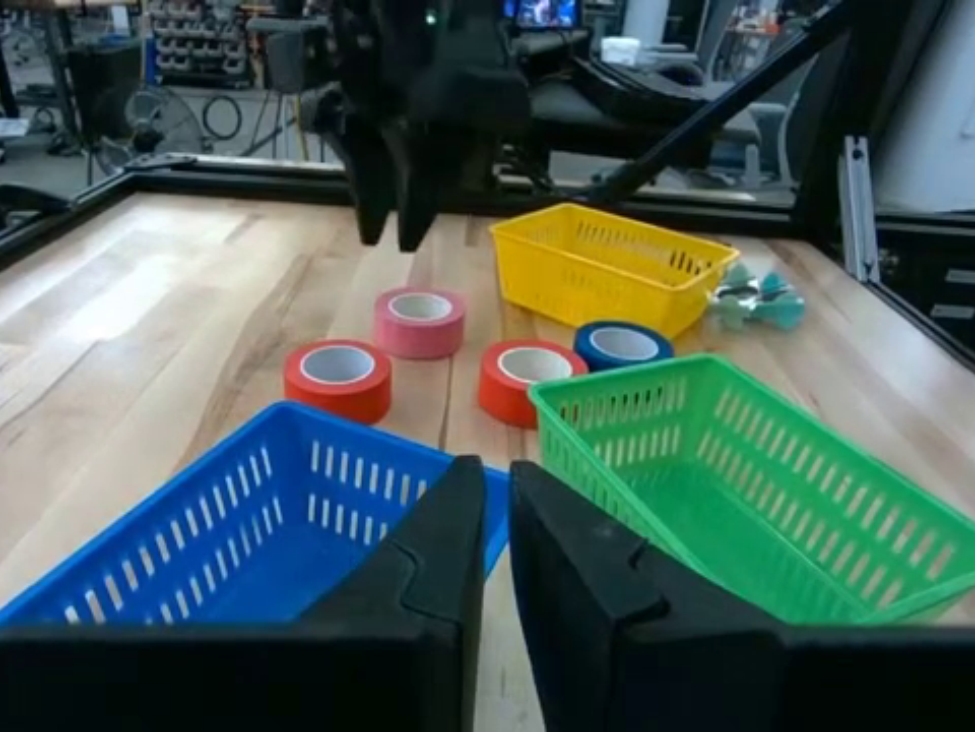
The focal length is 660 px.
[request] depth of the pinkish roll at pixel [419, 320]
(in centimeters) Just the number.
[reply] 44
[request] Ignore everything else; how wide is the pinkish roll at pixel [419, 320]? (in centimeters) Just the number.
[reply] 6
